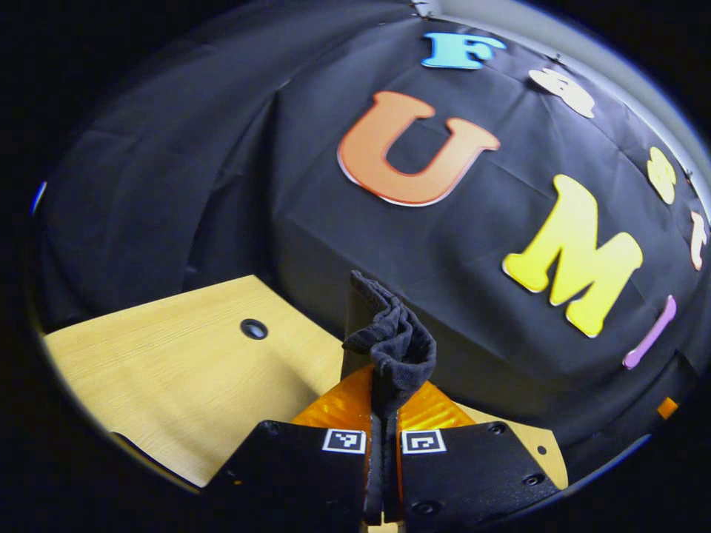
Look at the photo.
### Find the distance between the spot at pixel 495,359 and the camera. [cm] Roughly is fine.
39 centimetres.

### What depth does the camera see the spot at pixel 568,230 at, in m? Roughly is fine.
0.32 metres.

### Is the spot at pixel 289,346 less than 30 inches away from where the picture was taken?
Yep.

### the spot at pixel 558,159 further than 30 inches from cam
Nope.

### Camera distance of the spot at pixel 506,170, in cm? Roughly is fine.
36 centimetres.

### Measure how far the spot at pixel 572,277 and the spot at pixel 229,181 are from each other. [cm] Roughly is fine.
85 centimetres.

